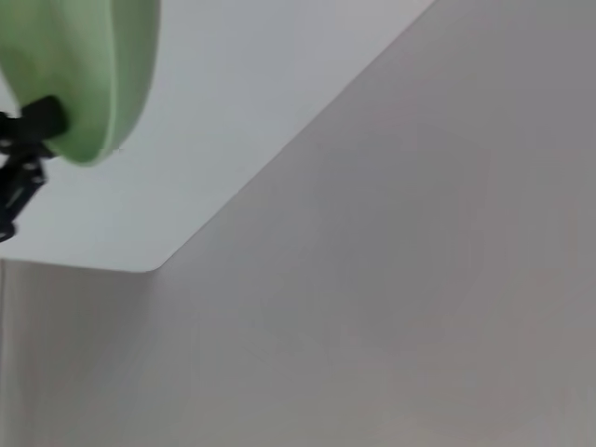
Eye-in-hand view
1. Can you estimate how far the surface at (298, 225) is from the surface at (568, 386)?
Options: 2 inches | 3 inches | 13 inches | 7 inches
13 inches
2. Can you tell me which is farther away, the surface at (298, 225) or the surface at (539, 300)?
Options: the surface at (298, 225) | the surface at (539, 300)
the surface at (298, 225)
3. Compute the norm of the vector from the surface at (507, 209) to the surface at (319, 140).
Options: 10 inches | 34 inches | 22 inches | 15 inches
10 inches
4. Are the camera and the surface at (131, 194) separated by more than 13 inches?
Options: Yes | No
Yes
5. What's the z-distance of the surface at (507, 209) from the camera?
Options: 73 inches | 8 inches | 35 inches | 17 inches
17 inches
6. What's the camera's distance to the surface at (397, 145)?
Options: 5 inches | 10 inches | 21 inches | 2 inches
21 inches
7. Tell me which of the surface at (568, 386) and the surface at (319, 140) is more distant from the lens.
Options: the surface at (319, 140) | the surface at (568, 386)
the surface at (319, 140)
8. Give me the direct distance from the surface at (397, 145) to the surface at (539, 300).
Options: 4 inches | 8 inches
8 inches
